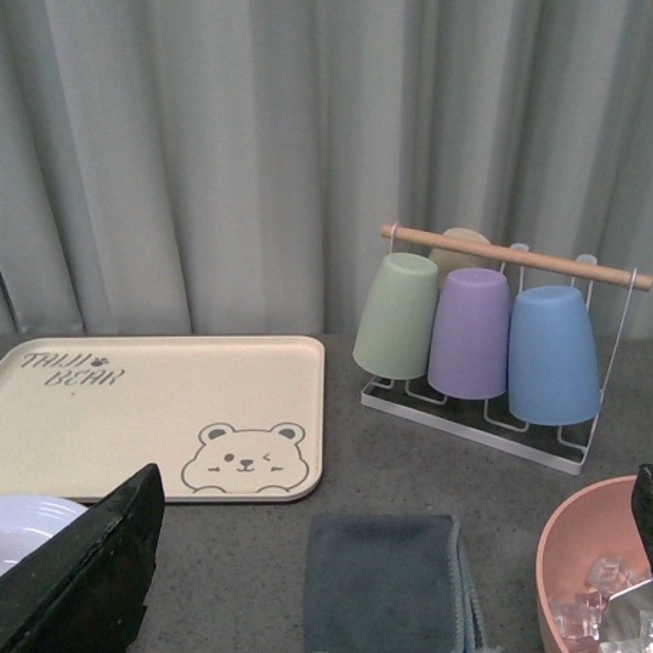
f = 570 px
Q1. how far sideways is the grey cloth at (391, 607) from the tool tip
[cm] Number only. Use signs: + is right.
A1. 2.7

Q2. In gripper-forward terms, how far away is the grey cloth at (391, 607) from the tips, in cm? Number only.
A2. 17.6

